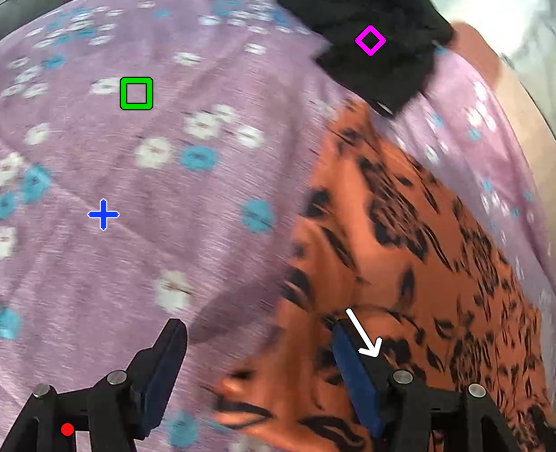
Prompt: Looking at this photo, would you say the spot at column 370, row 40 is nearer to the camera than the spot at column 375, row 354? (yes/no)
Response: no

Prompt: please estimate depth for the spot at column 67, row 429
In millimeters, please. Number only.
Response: 45

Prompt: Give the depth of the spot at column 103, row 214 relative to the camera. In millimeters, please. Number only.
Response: 134

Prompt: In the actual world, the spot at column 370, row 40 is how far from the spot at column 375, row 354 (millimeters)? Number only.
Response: 363

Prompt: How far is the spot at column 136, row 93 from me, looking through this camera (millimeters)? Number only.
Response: 181

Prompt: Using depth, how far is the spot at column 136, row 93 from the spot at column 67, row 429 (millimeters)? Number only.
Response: 221

